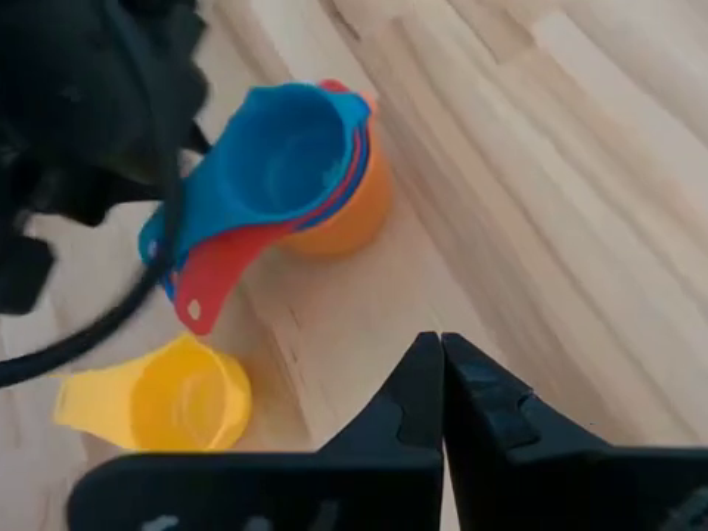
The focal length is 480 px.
### Estimate how far from the lens the spot at pixel [680, 276] is. Use centimeters. Format: JSON
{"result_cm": 21.8}

### Work out whether the spot at pixel [322, 90] or the spot at pixel [241, 58] is the more distant one. Format: JSON
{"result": "spot at pixel [241, 58]"}

### Tell me the distance from the viewpoint to the spot at pixel [205, 421]. Use centimeters. Format: JSON
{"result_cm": 28.3}

### What's the depth of the spot at pixel [447, 503] in this frame in centimeters? Format: JSON
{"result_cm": 22.7}

### Is the spot at pixel [674, 164] or is the spot at pixel [84, 275] the farther one from the camera? Format: JSON
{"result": "spot at pixel [84, 275]"}

### Between the spot at pixel [205, 421] and the spot at pixel [84, 275], what's the distance in centimeters? Format: JSON
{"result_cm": 15.3}

### distance from the spot at pixel [241, 58] to the spot at pixel [322, 90] in centimeters? Format: JSON
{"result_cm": 15.8}

